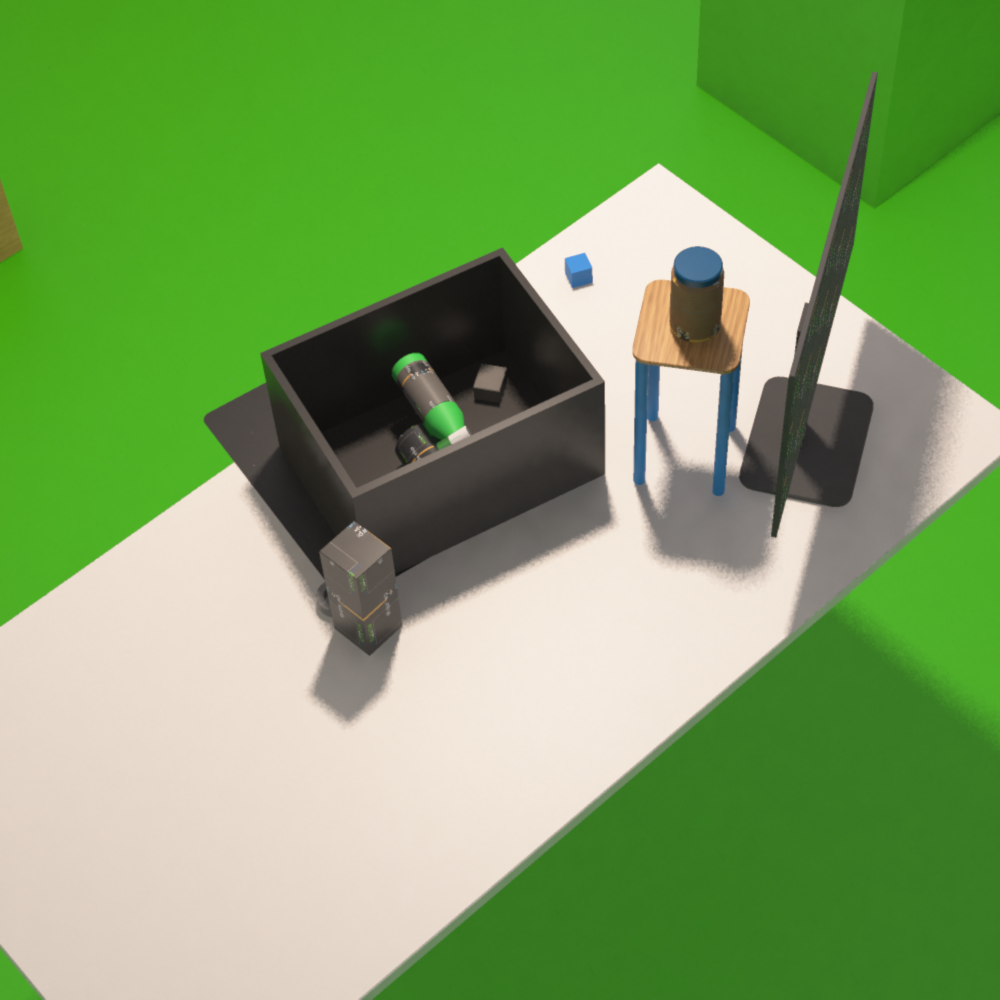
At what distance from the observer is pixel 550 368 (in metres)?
3.115

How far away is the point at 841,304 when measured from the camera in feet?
10.868

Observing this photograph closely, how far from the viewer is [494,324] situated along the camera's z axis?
3.221 meters

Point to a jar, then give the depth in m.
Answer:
[696,294], 2.804 m

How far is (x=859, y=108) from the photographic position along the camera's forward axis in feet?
14.667

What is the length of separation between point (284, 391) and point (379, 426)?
0.265 meters

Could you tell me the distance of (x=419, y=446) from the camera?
3081mm

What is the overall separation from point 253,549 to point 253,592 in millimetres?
76

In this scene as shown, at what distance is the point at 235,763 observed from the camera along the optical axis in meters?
2.871

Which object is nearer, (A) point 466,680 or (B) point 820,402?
(A) point 466,680

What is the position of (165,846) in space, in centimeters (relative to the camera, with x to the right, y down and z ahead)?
(-44.8, 46.4, 280.1)

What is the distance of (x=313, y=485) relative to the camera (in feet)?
10.091

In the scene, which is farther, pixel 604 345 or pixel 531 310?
pixel 604 345

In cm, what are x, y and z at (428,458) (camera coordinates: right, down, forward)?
(-9.9, -5.7, 288.9)

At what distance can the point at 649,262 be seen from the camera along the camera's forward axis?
3382 millimetres

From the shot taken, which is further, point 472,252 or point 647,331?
point 472,252

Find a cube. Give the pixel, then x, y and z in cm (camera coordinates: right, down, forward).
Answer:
(578, 270), at (12.5, -36.6, 333.0)

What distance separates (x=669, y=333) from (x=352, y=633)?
0.613 metres

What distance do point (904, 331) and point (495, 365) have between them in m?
1.457
